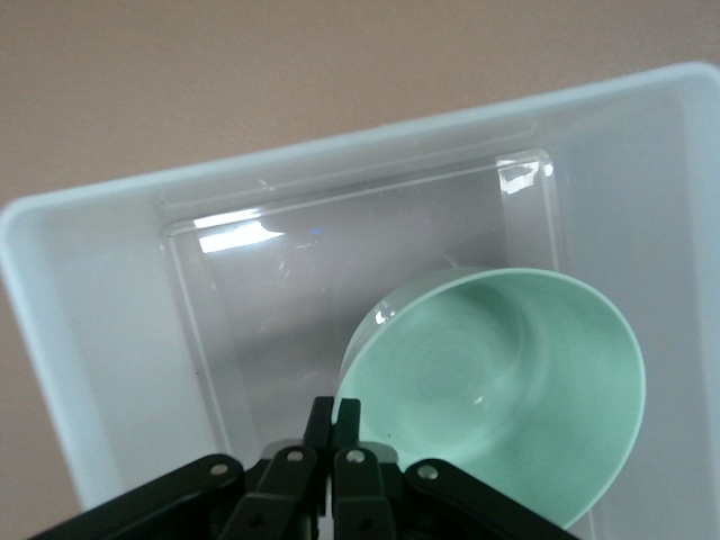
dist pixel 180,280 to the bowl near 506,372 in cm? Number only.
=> 17.8
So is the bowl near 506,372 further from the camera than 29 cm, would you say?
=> nope
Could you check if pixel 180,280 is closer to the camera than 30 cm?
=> yep
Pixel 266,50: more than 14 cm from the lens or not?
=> yep
